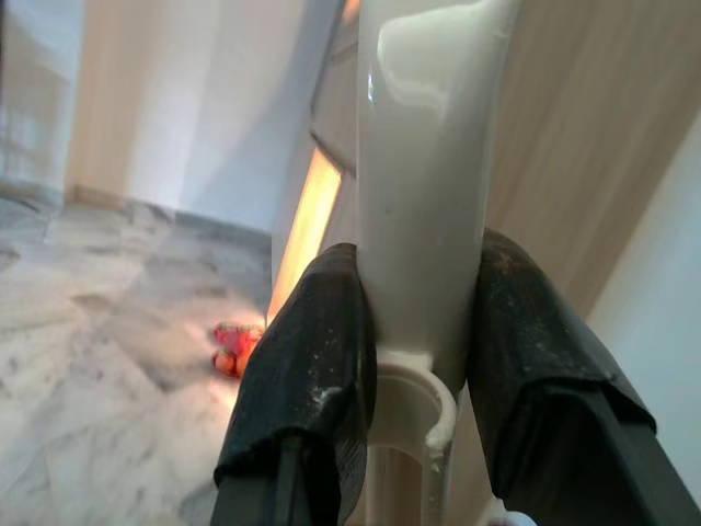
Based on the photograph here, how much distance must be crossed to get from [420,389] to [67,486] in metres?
1.091

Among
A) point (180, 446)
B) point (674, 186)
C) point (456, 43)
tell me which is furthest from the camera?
point (180, 446)

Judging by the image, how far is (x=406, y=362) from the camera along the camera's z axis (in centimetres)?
7.0

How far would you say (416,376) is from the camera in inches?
2.70

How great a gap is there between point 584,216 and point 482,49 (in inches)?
32.53

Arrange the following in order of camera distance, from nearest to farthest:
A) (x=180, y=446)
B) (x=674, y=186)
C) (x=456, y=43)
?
(x=456, y=43), (x=674, y=186), (x=180, y=446)

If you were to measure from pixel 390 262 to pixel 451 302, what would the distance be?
12 millimetres

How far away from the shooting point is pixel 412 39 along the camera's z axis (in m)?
0.063

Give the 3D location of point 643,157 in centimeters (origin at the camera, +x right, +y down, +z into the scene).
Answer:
(49.8, -17.5, 76.9)

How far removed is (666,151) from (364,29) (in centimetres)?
89.9

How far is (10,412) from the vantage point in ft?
3.263

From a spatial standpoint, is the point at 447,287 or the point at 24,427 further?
the point at 24,427

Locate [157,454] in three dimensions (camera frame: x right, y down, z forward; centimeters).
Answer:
(-45.6, 45.1, 101.4)

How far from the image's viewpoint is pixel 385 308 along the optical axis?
7.2cm

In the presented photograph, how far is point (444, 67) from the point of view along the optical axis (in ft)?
0.205

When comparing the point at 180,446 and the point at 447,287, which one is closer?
the point at 447,287

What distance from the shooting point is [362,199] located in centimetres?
7.2

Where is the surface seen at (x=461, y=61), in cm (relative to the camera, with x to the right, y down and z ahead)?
(1.5, -2.8, 6.2)

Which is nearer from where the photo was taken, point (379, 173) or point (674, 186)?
point (379, 173)

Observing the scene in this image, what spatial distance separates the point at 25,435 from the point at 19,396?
0.136m

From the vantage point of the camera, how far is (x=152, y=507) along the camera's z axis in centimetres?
89.2

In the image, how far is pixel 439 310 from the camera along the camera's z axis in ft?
0.233
